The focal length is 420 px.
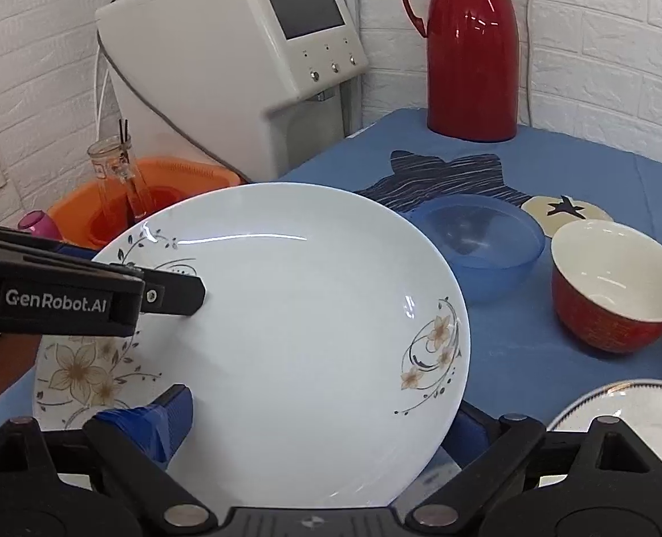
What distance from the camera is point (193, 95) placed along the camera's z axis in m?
0.630

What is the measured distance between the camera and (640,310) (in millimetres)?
248

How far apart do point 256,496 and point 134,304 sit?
0.074 m

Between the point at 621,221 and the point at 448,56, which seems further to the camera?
the point at 448,56

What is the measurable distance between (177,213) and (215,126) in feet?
1.704

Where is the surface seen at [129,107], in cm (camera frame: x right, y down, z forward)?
(-39.4, -32.3, 73.2)

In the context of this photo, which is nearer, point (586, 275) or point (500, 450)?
point (500, 450)

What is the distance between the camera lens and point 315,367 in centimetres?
15.2

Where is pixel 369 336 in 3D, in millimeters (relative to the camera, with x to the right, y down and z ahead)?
(14, 25, 154)

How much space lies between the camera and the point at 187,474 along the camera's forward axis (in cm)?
12.9

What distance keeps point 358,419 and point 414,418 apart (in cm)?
2.0

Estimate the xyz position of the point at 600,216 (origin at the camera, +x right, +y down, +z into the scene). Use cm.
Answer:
(28.0, -5.7, 37.7)

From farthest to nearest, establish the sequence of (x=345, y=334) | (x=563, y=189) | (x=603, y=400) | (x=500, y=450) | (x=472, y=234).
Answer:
(x=563, y=189) → (x=472, y=234) → (x=603, y=400) → (x=345, y=334) → (x=500, y=450)

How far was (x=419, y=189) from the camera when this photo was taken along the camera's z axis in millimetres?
438

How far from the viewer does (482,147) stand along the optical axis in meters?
0.529

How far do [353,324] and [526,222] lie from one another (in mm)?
210

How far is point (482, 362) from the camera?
0.829ft

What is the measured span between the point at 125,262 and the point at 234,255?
0.051 metres

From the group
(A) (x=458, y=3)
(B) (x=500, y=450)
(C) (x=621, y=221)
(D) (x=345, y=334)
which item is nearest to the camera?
(B) (x=500, y=450)

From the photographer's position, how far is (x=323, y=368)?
0.151 meters

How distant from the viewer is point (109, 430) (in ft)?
0.250

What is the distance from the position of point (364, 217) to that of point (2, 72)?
0.838 meters

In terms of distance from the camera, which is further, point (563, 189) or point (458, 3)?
point (458, 3)
